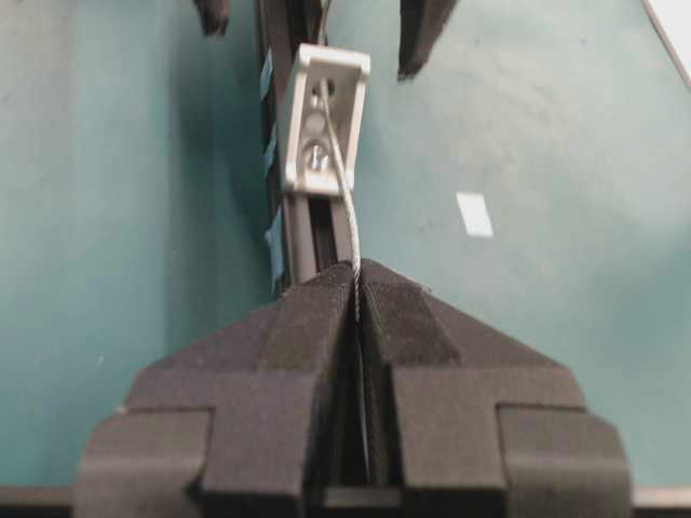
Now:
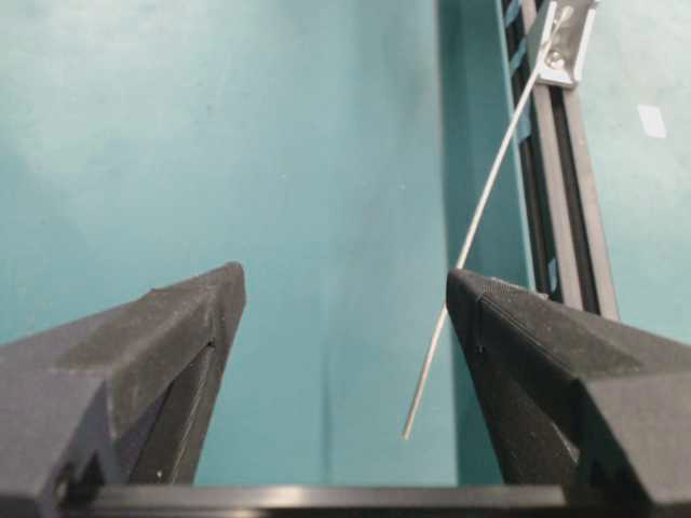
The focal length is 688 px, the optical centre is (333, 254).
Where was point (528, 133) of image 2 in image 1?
[282, 268]
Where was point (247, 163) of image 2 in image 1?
out of view
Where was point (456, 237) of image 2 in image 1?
hidden
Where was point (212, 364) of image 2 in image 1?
on the gripper
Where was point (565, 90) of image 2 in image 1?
[332, 200]
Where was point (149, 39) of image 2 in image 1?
out of view
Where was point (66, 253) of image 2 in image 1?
out of view
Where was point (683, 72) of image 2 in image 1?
[513, 142]
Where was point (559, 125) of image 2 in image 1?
[325, 256]
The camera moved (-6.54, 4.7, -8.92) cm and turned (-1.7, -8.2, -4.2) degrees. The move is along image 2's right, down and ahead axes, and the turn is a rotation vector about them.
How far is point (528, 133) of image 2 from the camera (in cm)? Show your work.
Match in image 1: (282, 268)
Lens distortion: small
With the camera's turn undone = (282, 268) rotated by (1.7, 8.2, 4.2) degrees = (380, 247)
Parallax in x = 380 - 528 = -148 px
Pixels from centre = 380 - 333 = 47 px
Depth = (focal length * move right - pixels from centre * move ahead) / parallax = (688 * (-6.54) - 47 * (-8.92)) / (-148) = (-4499.52 - (-419.24)) / (-148) = -4080.28 / (-148) = 27.6 cm
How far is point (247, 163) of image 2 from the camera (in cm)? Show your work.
Match in image 1: out of view, so can't triangulate
Estimated depth ≈ 27.8 cm
